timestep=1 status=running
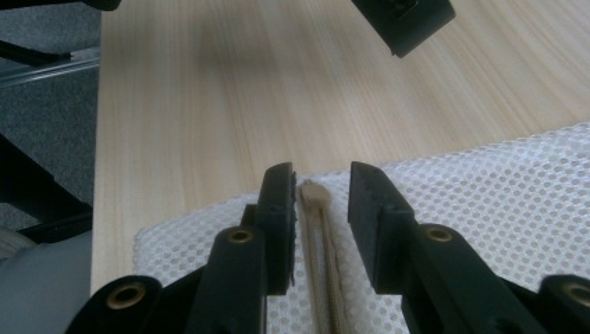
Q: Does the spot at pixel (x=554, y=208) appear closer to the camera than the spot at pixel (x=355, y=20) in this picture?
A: yes
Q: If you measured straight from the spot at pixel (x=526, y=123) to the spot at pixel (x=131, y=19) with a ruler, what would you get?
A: 247 millimetres
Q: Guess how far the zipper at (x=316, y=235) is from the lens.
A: 113 millimetres
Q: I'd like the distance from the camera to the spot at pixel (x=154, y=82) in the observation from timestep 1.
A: 177 millimetres
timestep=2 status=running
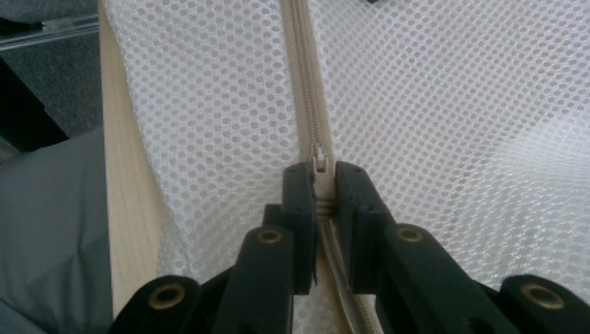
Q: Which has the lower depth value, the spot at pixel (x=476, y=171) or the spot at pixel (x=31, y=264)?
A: the spot at pixel (x=476, y=171)
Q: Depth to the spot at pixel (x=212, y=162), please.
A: 106 millimetres
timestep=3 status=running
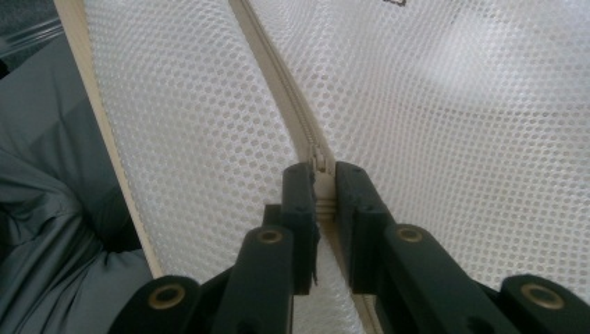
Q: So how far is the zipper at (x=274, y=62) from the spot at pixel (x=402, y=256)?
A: 92 millimetres
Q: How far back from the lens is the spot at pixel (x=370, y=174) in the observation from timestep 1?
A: 91 millimetres
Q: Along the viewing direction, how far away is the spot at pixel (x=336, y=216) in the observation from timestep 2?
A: 96 millimetres
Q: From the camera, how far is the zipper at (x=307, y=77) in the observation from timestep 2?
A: 122 millimetres
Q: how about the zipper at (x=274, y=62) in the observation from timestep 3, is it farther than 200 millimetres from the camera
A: no
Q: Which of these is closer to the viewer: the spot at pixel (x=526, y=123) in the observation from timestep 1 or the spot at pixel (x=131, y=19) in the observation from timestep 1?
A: the spot at pixel (x=526, y=123) in the observation from timestep 1
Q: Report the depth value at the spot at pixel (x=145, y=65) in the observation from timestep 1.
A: 183 millimetres
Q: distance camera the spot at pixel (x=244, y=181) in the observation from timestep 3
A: 102 millimetres
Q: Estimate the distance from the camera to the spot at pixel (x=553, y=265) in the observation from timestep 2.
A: 105 millimetres
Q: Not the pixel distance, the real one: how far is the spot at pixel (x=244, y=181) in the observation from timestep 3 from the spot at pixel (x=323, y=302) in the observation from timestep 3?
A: 47 millimetres
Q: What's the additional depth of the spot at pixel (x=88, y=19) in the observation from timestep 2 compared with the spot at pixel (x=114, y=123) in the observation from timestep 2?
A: 777 millimetres
